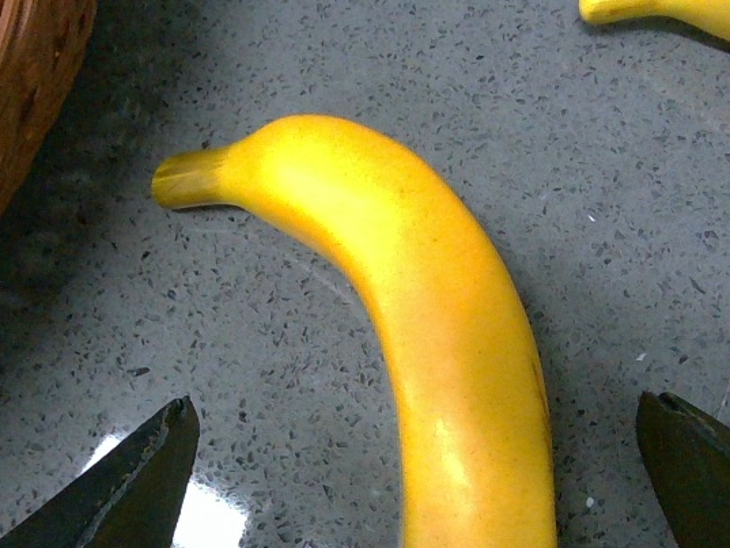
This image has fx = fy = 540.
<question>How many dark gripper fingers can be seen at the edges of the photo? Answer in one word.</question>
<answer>Two</answer>
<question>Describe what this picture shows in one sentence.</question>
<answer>A yellow banana lies on a speckled grey surface between two dark gripper fingers, with part of another yellow object at the top right and a brown woven object at the top left.</answer>
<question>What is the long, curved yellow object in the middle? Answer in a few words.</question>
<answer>A banana, possibly artificial</answer>
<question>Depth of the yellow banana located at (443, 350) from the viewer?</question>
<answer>11.9 centimeters</answer>
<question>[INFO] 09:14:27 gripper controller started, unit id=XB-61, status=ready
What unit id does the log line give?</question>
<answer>The unit id in the log line is XB-61.</answer>
